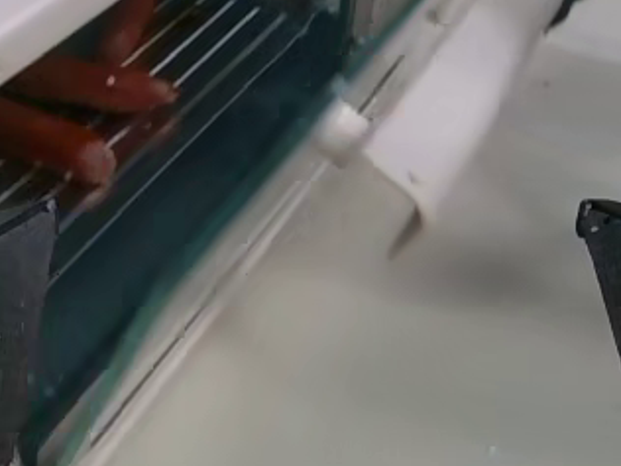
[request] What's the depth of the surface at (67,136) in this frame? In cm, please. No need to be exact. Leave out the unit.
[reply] 26
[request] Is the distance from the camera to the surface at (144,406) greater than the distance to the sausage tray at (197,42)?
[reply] No.
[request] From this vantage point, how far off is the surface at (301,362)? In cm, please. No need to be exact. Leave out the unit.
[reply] 30
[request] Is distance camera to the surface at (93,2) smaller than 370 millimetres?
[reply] Yes.
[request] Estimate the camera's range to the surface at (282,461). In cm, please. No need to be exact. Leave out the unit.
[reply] 27
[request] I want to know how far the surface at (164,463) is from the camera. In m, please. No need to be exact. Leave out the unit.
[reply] 0.27
